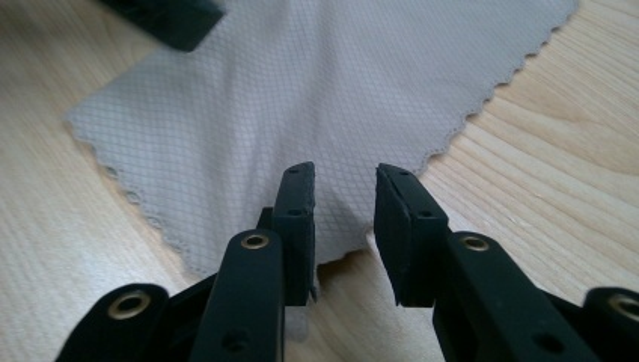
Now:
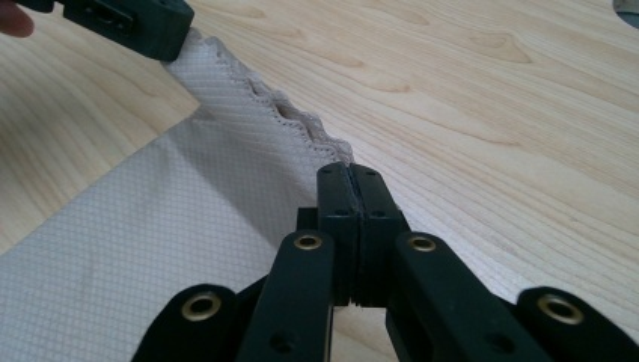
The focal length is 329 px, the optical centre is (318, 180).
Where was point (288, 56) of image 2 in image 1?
out of view
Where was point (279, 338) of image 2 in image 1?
on the gripper
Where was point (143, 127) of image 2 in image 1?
out of view
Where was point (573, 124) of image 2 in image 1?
out of view
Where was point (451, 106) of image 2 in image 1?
out of view
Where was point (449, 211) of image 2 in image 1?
[607, 61]
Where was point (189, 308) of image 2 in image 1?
on the gripper
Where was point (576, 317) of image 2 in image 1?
on the gripper
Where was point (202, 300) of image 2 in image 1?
on the gripper
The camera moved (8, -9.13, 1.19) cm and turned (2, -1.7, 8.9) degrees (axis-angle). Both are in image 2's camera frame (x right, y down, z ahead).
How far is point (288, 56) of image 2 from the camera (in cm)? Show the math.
Match in image 1: out of view, so can't triangulate
Depth by eye ≈ 20.8 cm
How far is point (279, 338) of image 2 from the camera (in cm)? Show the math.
Match in image 1: it moves with the camera, so can't triangulate
Depth by eye ≈ 4.9 cm
